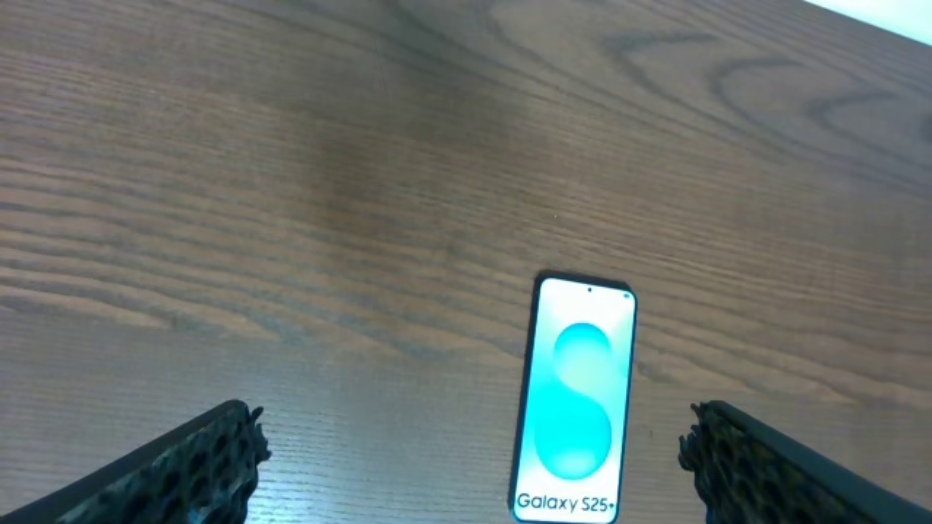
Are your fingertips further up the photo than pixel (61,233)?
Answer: No.
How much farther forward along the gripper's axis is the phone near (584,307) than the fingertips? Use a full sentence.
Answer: The axial distance from the jaws to the phone near (584,307) is 20.2 cm.
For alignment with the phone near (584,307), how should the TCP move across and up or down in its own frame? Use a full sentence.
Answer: The sideways and vertical offset from the gripper's axis to the phone near (584,307) is 7.7 cm to the right and 9.5 cm down.
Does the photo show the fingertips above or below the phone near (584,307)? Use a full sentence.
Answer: The fingertips appear below the phone near (584,307) in the photo.
